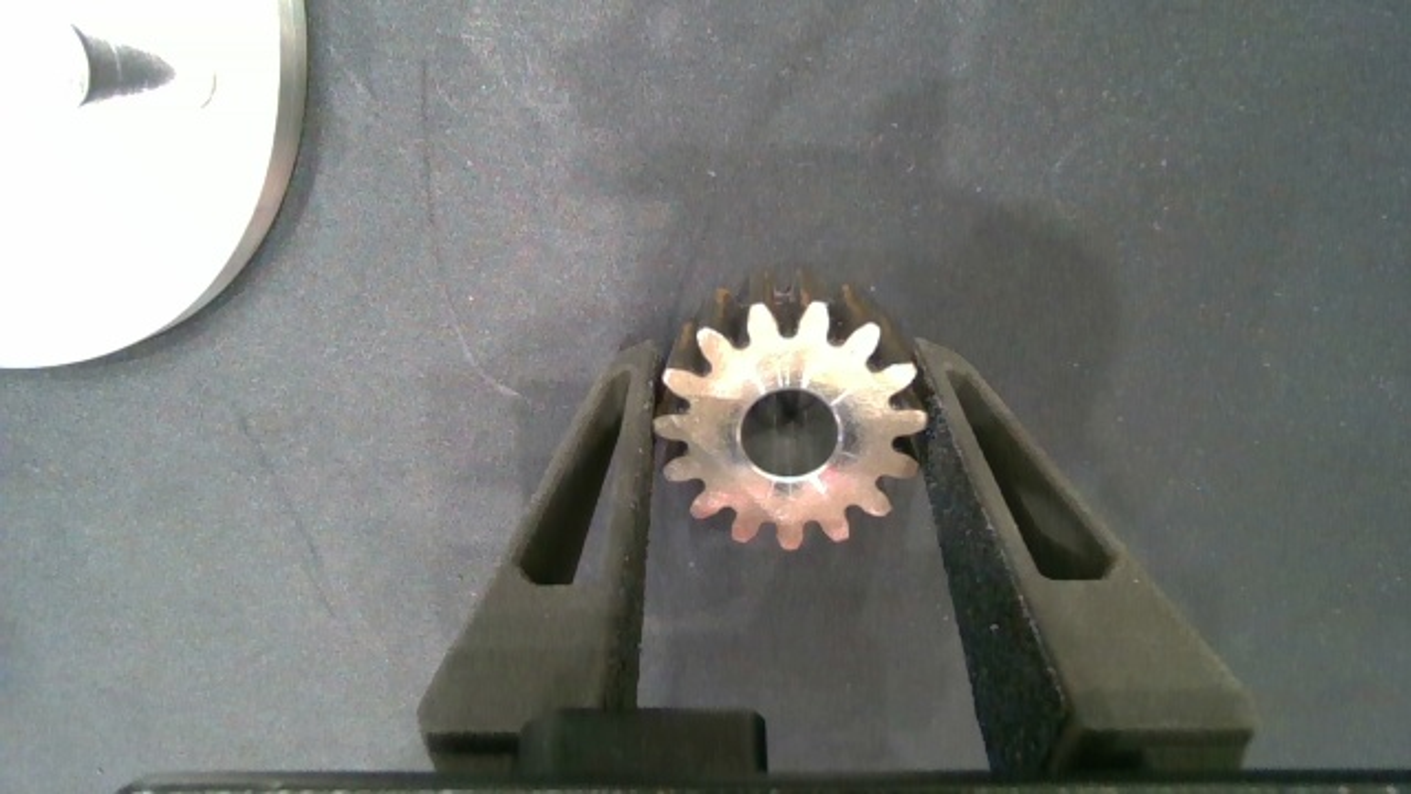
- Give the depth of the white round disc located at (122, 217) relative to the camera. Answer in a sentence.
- The distance between the camera and the white round disc located at (122, 217) comes out to 12.2 centimeters.
